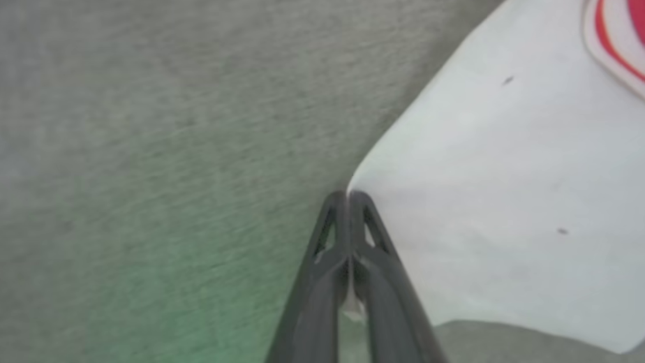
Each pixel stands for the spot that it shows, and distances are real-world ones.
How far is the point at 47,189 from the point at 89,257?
0.074ft

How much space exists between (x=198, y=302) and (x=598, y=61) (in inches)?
5.70

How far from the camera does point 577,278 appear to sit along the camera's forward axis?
4.30 inches

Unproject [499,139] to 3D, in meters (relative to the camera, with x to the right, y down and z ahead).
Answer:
(0.053, -0.013, 0.099)

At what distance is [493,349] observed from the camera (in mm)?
115

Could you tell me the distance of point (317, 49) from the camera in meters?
0.103

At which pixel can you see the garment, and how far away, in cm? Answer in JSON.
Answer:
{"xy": [534, 187], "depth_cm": 10.2}

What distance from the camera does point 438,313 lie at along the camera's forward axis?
10.8cm

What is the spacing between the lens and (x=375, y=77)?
4.09 inches

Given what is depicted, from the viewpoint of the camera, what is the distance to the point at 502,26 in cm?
9.6

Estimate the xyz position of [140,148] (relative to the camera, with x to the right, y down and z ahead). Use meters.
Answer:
(-0.052, -0.010, 0.103)

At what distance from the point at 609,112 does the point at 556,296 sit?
6.3cm

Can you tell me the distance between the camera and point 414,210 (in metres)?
0.100

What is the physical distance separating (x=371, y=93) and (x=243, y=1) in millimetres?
47

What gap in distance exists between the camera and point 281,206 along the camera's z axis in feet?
0.347
